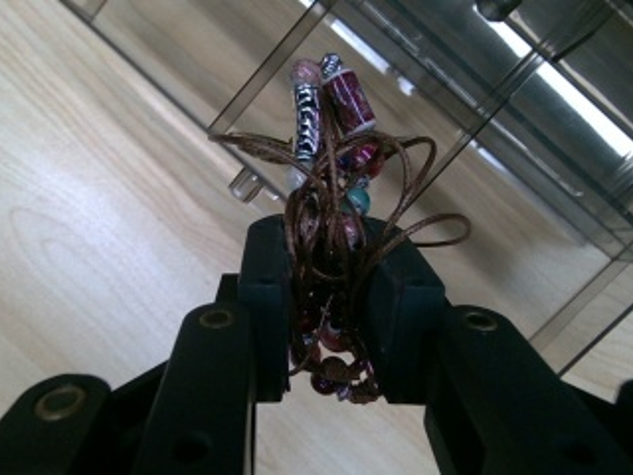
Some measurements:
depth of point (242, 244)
198mm from the camera.

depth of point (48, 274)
195mm from the camera.

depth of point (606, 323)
206mm from the camera.

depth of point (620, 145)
205mm from the camera.

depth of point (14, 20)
194mm from the camera.

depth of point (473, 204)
203mm from the camera.

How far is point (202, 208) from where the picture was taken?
Approximately 198mm.

